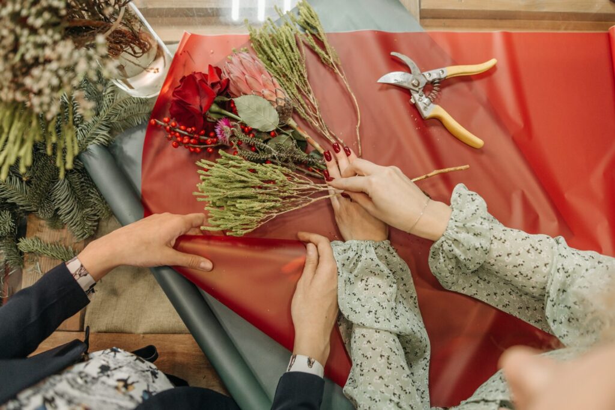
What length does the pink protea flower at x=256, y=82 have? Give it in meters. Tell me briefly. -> Probably 0.121 meters.
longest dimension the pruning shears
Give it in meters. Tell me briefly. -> 0.201 meters end to end.
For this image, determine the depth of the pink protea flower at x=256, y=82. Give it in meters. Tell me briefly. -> Looks like 0.707 meters.
